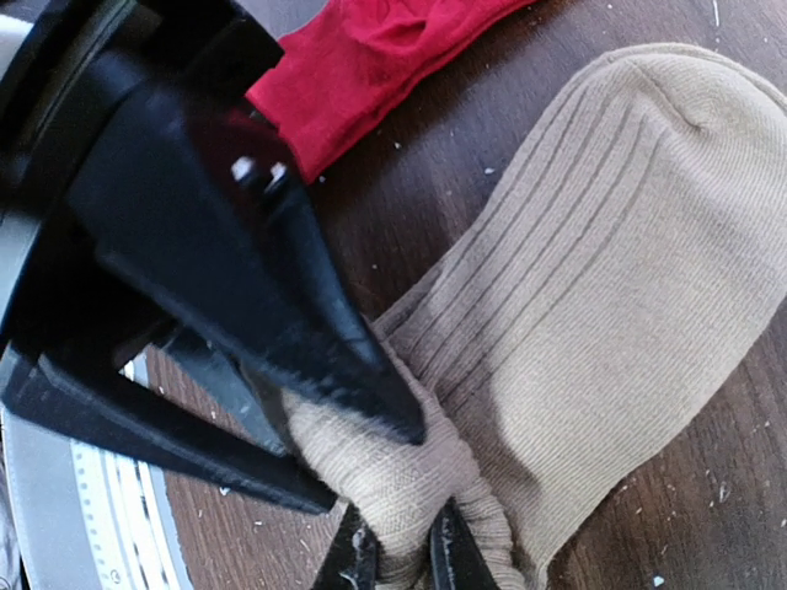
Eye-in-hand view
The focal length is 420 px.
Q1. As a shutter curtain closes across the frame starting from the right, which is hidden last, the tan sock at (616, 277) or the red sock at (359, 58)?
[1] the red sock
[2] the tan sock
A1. 1

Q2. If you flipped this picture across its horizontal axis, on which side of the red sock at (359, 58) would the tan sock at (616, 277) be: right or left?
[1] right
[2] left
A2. 1

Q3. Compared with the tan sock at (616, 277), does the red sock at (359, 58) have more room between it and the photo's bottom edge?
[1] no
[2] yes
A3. 2

